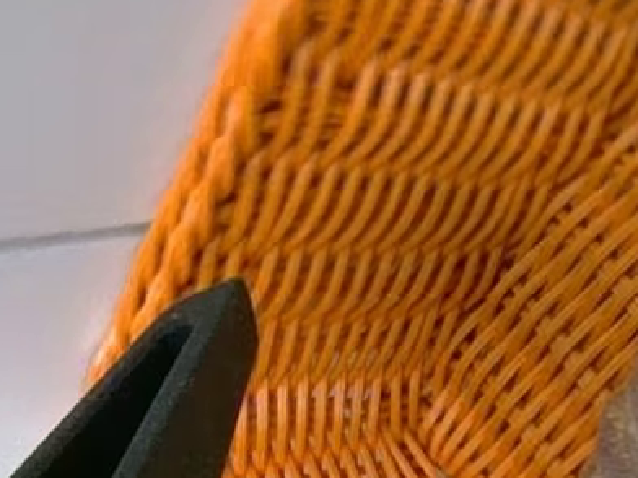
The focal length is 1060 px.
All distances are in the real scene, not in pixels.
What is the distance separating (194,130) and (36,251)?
1.62 inches

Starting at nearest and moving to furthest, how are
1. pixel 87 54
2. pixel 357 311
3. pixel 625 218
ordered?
pixel 87 54, pixel 625 218, pixel 357 311

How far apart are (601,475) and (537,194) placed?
0.074 meters

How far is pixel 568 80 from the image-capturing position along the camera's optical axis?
8.99 inches

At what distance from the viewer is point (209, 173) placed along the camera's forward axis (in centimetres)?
22.1

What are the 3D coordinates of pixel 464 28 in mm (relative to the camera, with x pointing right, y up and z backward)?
(29, 42, -215)

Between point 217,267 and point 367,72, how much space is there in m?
0.056

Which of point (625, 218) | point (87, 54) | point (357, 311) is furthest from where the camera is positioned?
point (357, 311)

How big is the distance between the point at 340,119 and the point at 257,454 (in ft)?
0.326

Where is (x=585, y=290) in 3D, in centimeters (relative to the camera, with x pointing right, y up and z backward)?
(6.4, -1.2, -24.9)

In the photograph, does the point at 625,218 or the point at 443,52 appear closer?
the point at 443,52

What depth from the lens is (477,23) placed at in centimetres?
21.4

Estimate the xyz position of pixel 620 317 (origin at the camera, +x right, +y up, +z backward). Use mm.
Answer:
(71, -18, -242)

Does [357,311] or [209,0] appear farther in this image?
[357,311]

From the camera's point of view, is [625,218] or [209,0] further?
[625,218]

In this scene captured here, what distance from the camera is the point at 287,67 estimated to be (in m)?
0.211

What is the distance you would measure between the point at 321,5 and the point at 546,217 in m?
0.081

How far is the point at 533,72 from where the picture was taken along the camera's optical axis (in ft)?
0.740

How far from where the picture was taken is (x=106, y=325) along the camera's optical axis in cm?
26.1

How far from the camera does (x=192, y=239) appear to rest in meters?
0.231

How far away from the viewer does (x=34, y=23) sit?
194 mm

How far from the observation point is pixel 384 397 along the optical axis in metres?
0.290

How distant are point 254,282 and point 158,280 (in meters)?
0.021
